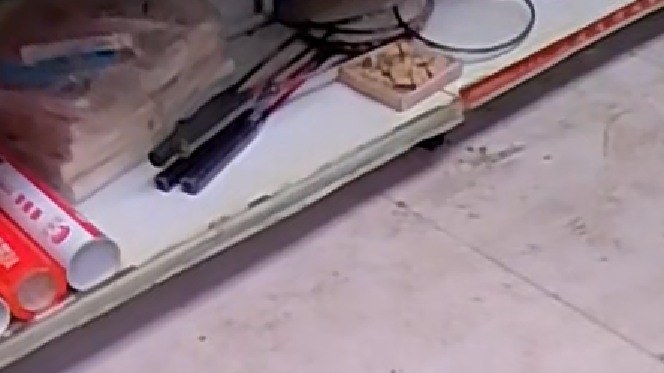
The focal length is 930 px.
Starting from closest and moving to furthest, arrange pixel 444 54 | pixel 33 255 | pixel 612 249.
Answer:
pixel 33 255, pixel 612 249, pixel 444 54

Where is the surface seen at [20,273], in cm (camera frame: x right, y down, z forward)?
(-31.6, 8.8, 94.0)

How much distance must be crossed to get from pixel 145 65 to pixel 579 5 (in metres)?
0.846

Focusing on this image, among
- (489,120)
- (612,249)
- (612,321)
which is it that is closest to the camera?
(612,321)

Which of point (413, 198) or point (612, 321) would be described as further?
point (413, 198)

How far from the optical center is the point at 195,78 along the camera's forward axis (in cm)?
124.7

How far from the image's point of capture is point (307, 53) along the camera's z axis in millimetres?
1347

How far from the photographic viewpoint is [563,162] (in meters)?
1.379

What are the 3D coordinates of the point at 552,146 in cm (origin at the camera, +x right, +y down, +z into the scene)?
(32.8, -6.0, 139.6)

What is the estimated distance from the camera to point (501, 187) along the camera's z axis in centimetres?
131.5

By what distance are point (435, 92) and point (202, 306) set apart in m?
0.441

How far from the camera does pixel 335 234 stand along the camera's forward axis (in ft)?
4.045

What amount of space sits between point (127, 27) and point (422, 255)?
45.8 centimetres

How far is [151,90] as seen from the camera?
1112mm

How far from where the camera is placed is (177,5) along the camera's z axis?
1.197 m

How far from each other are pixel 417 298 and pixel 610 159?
0.442m

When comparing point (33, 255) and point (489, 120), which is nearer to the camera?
point (33, 255)

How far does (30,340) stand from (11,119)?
0.905 feet

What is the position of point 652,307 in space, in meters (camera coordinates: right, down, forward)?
(0.379, 0.143, 1.102)

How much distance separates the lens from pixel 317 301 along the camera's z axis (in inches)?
43.59

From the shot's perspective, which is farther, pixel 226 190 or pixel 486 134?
pixel 486 134

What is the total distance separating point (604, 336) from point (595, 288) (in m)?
0.085

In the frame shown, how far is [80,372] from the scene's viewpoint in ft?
3.279
